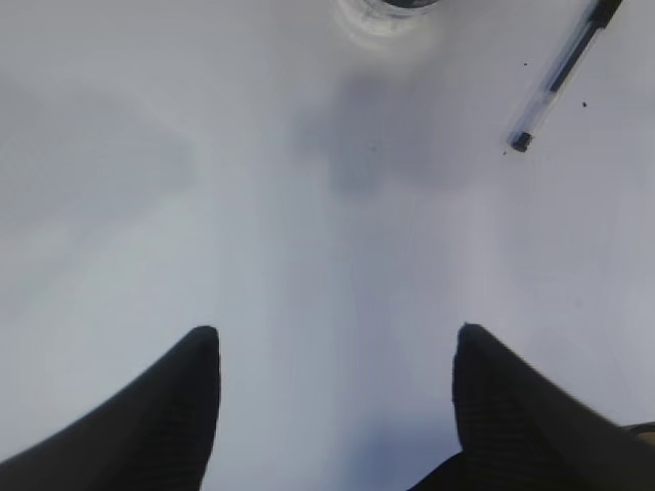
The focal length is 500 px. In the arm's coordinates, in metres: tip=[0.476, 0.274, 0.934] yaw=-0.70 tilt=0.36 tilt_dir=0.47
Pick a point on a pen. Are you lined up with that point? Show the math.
Pen: at (583, 43)
Spot straight below the gripper: (290, 273)
Error right in the image ≈ 0.166 m
Error up in the image ≈ 0.132 m
Image right, in the arm's axes = (cos(yaw), sin(yaw)) = (cos(-0.70), sin(-0.70)) = (0.765, -0.644)
Image up, in the arm's axes = (-sin(yaw), cos(yaw)) = (0.644, 0.765)
Move = error right * image right + error up * image up = 0.166 * (0.765, -0.644) + 0.132 * (0.644, 0.765) = (0.212, -0.006) m
Target = tip + move = (0.476, 0.274) + (0.212, -0.006) = (0.688, 0.268) m
Distance to move = sqrt(0.212^2 + (-0.006)^2) = 0.212 m
Lined up (within 0.02 m)? 0.212 >= 0.02, so no
